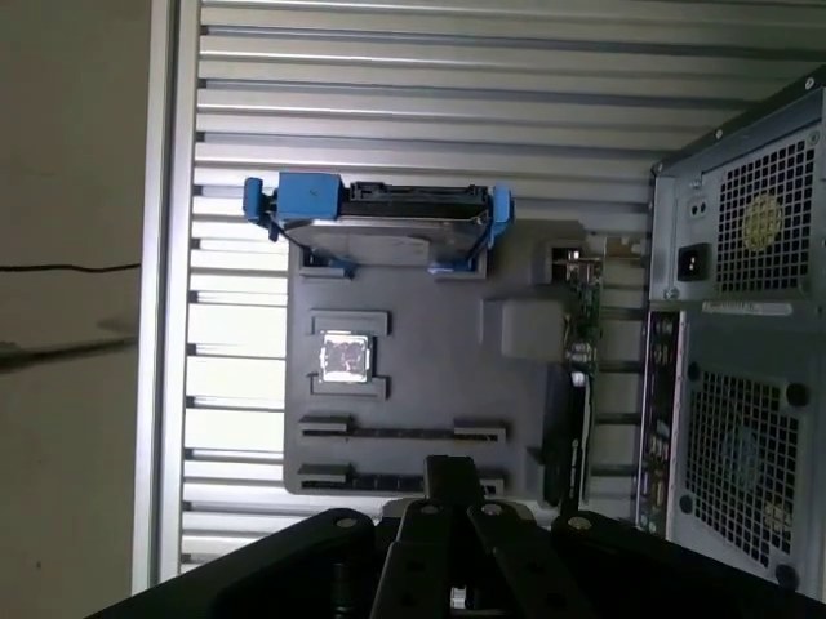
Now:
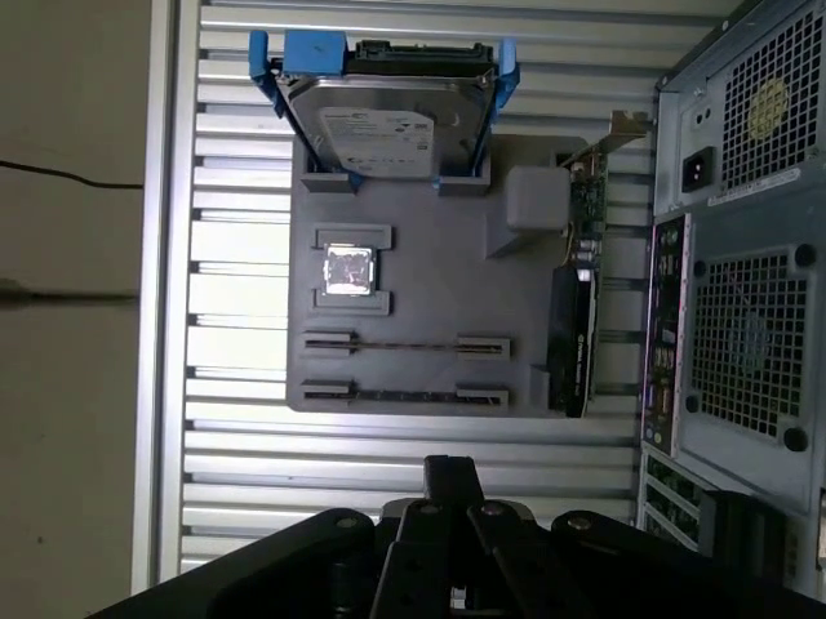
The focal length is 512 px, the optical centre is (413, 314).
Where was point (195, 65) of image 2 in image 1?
[192, 148]
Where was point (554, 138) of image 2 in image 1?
[551, 224]
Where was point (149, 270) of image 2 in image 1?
[146, 353]
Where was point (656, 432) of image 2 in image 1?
[650, 521]
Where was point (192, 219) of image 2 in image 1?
[189, 303]
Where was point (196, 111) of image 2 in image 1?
[193, 194]
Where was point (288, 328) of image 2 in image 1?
[285, 412]
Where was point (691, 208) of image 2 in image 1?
[686, 305]
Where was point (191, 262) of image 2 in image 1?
[188, 345]
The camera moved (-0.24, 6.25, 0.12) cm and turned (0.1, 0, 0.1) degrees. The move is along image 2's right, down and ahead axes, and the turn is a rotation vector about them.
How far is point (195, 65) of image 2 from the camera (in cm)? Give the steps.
Match in image 1: (192, 148)
Lens distortion: small
Corrected for the turn = (192, 148) rotated by (-0.1, 0, -0.1) degrees = (192, 149)
Shift in y = 149 - 65 = 84 px
Pixels from centre = 149 - 314 = -165 px
Depth = (focal length · move down - pixels from centre · move ahead) / shift = (512 · 6.25 - (-165) · 0.12) / 84 = (3200 - (-19.8)) / 84 = 3219.8 / 84 = 38.3 cm
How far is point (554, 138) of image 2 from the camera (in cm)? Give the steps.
Match in image 1: (551, 224)
Lens distortion: small
Corrected for the turn = (551, 224) rotated by (-0.1, 0, -0.1) degrees = (551, 225)
Shift in y = 225 - 138 = 87 px
Pixels from centre = 225 - 314 = -89 px
Depth = (focal length · move down - pixels from centre · move ahead) / shift = (512 · 6.25 - (-89) · 0.12) / 87 = (3200 - (-10.68)) / 87 = 3210.68 / 87 = 36.9 cm
